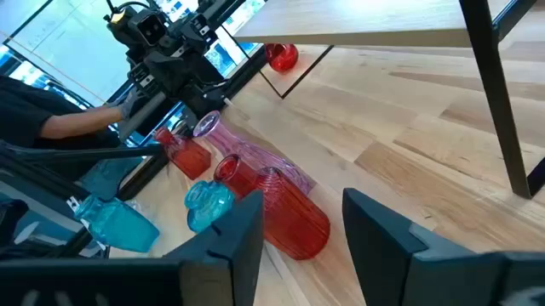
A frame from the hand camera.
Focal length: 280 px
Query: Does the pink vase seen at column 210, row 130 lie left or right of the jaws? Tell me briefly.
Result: Left, that's it.
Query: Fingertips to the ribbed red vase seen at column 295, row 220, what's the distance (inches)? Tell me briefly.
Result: That's about 5.8 inches.
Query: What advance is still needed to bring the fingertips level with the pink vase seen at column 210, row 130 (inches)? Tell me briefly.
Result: 6.3 inches in the pointing direction.
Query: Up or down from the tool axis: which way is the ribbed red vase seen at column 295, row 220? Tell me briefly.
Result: Move the gripper down.
